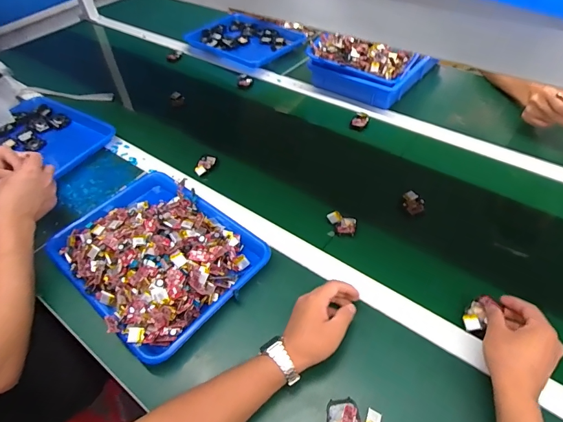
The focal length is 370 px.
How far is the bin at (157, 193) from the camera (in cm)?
62.4
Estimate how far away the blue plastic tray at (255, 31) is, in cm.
116.5
